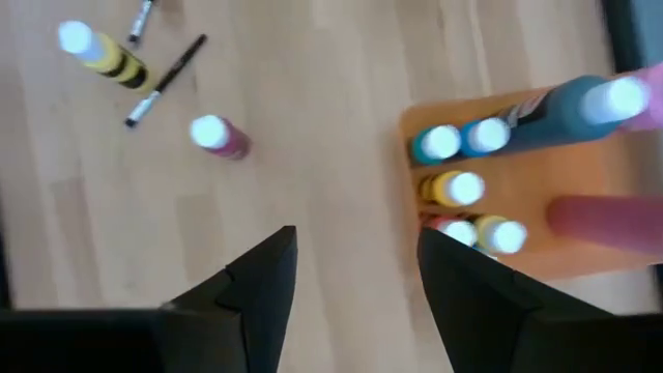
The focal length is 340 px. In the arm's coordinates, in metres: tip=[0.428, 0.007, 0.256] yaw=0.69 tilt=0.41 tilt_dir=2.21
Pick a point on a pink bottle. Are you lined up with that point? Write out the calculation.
Pink bottle: pixel (615, 222)
Going straight down, the gripper lands at: (334, 212)
Error right in the image ≈ 0.247 m
Error up in the image ≈ -0.004 m
Image right, in the arm's axes = (cos(yaw), sin(yaw)) = (cos(0.69), sin(0.69)) = (0.771, 0.637)
Image up, in the arm's axes = (-sin(yaw), cos(yaw)) = (-0.637, 0.771)
Move = error right × image right + error up × image up = 0.247 × (0.771, 0.637) + (-0.004) × (-0.637, 0.771) = (0.193, 0.154) m
Target = tip + move = (0.428, 0.007) + (0.193, 0.154) = (0.621, 0.161) m
Length of the move = √(0.193² + 0.154²) = 0.247 m
Lined up (within 0.02 m)? 0.247 ≥ 0.02, so no
